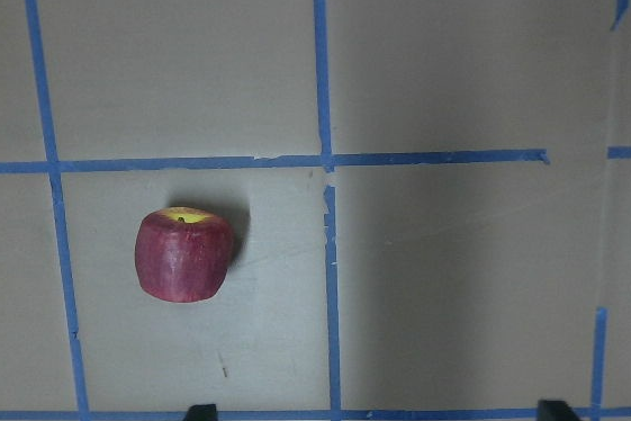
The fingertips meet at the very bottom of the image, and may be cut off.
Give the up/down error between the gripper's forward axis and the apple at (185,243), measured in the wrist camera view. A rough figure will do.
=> 0.02 meters up relative to the gripper axis.
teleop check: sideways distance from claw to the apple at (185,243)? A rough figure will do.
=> Close to 0.13 meters to the left.
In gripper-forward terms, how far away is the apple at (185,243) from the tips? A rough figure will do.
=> About 0.24 meters, forward only.
